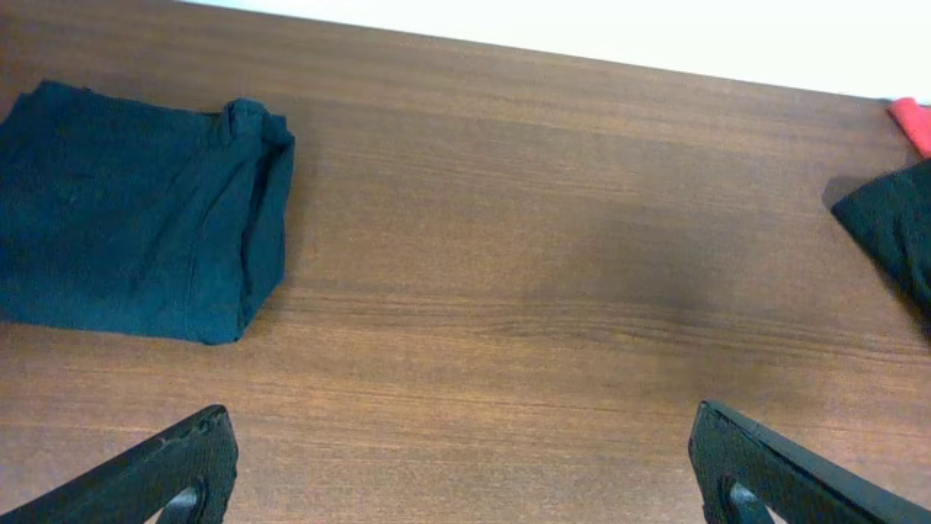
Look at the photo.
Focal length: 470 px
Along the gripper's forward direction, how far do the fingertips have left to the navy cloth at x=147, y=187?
I'd say 12.6 in.
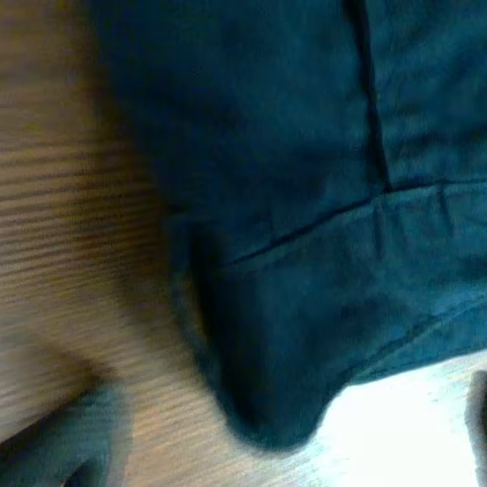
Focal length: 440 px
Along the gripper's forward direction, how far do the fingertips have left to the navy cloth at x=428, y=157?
I'd say 1.9 in.
